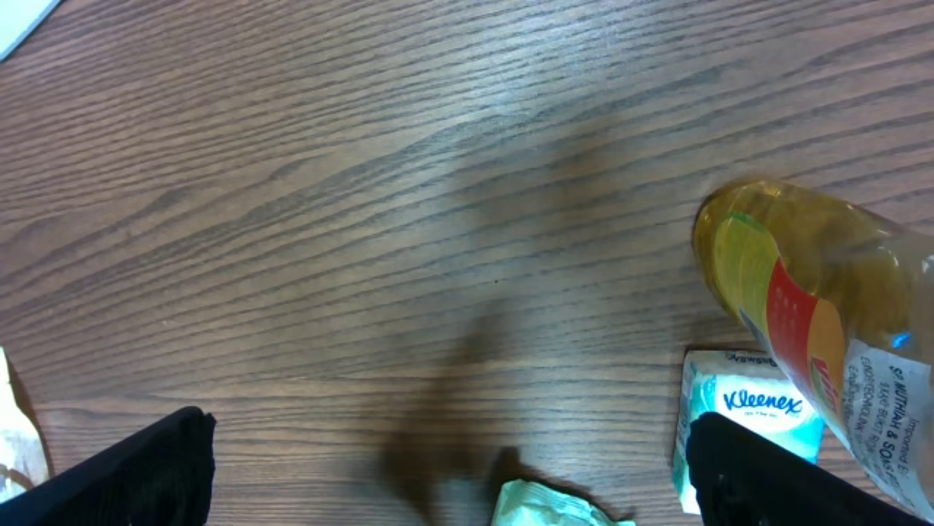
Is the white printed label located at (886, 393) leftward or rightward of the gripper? right
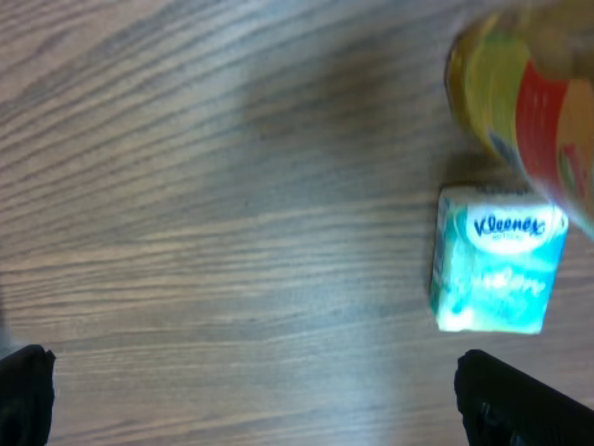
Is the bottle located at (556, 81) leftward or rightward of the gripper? right
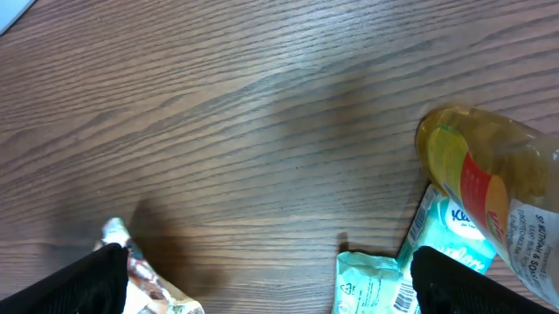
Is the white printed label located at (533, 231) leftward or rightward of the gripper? right
